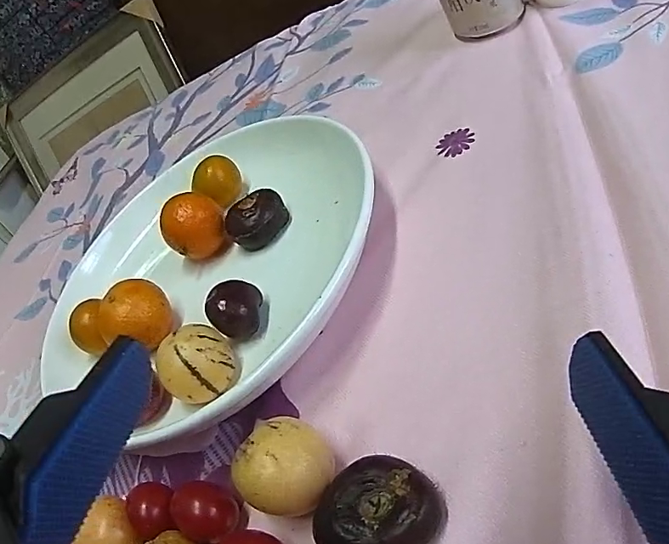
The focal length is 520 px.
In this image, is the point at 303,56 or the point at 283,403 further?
the point at 303,56

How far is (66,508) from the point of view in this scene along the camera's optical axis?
75mm

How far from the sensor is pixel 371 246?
0.286 metres

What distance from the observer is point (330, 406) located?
9.18 inches

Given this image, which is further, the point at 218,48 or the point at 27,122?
the point at 27,122

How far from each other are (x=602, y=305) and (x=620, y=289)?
0.034 ft

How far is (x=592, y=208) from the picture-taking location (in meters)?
0.220

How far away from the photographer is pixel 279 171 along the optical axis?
1.180ft

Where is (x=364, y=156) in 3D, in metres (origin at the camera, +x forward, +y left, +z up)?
(0.279, -0.016, 0.062)

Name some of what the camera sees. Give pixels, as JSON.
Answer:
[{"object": "white plate", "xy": [343, 258]}]

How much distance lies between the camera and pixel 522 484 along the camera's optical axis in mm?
167

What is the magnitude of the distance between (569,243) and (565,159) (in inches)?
2.24

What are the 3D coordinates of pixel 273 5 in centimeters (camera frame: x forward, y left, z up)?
(105.8, 14.4, 59.0)

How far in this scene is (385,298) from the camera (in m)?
0.257

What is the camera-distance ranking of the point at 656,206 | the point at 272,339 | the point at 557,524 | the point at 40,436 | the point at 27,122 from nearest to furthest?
the point at 40,436 < the point at 557,524 < the point at 656,206 < the point at 272,339 < the point at 27,122

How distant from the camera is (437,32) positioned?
1.349 ft

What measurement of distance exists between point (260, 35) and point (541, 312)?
3.569 feet

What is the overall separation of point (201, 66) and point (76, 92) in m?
0.379
